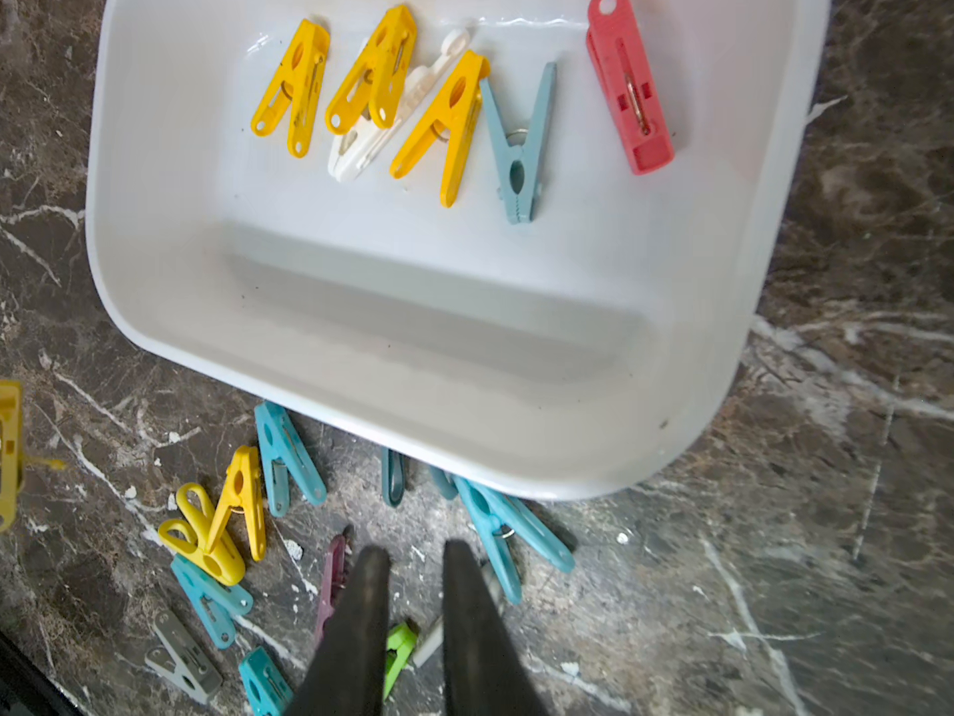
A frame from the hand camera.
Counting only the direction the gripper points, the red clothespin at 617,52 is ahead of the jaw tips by 4.1 inches.
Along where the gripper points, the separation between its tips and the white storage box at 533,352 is 3.7 inches.
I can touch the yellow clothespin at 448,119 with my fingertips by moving 0.5 inches right, 2.8 inches up and 5.2 inches forward.
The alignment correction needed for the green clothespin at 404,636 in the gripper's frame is 0.2 inches left and 5.2 inches down.
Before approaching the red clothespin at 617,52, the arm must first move 2.6 inches right and 3.7 inches up.
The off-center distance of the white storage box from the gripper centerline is 1.9 inches right.
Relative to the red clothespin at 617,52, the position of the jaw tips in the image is lower.
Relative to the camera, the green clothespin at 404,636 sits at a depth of 8.3 inches.
